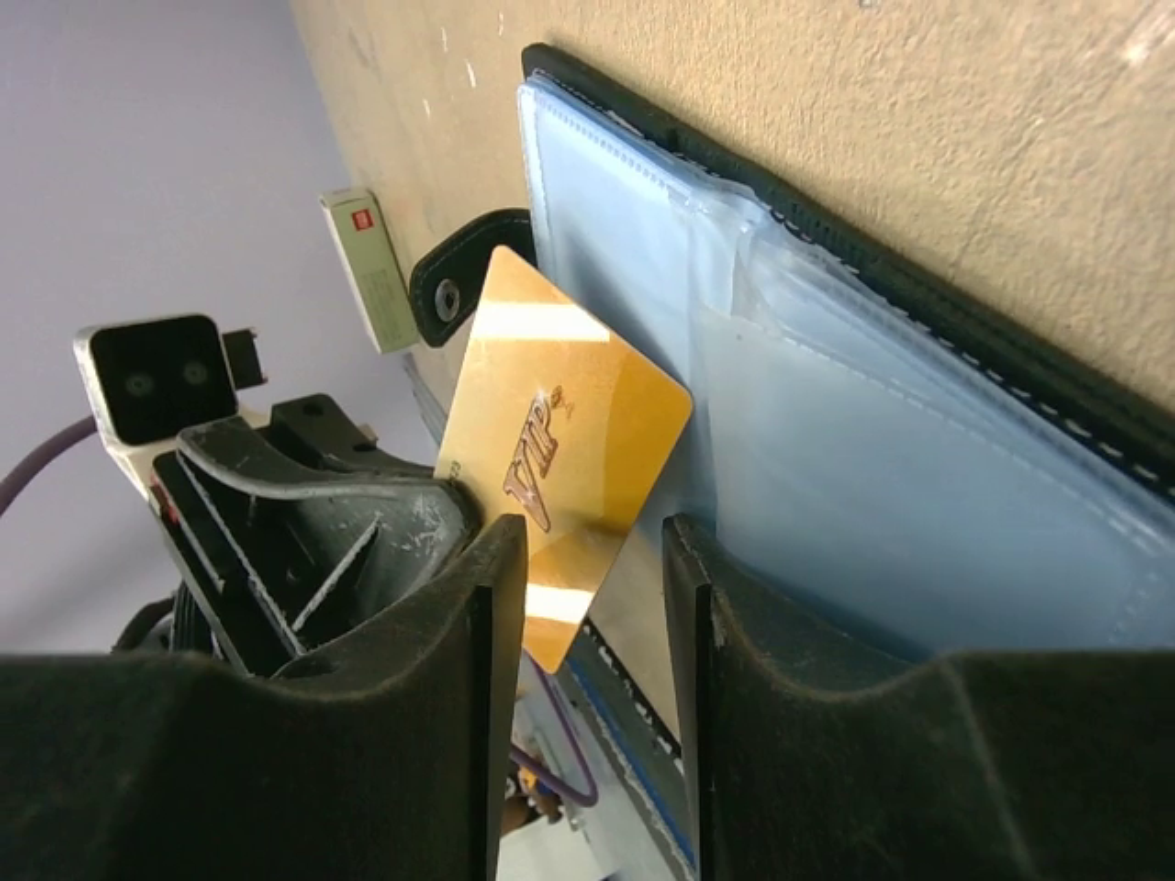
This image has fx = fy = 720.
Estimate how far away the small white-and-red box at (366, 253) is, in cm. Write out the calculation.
Real size ≈ 11.8 cm
Opposite edges: (344, 190), (401, 349)
Size in pixels = √((401 - 344)² + (349 - 190)²) = 169 px
Depth = focal length × real size / size in pixels = 720 × 11.8 / 169 = 50.3 cm
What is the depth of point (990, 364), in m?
0.069
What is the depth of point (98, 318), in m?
0.619
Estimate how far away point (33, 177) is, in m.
0.568
